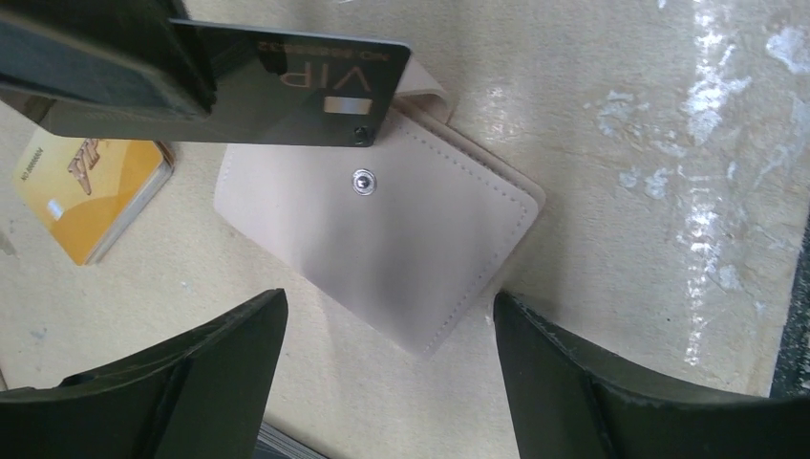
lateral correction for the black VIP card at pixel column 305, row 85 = Left.
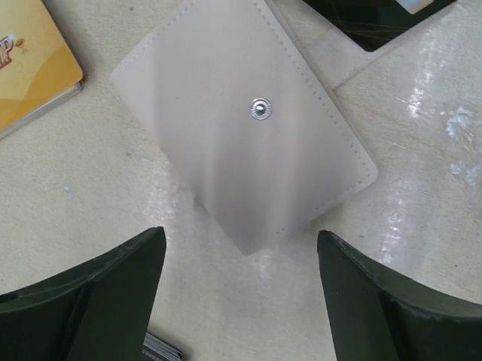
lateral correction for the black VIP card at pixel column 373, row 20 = Right.
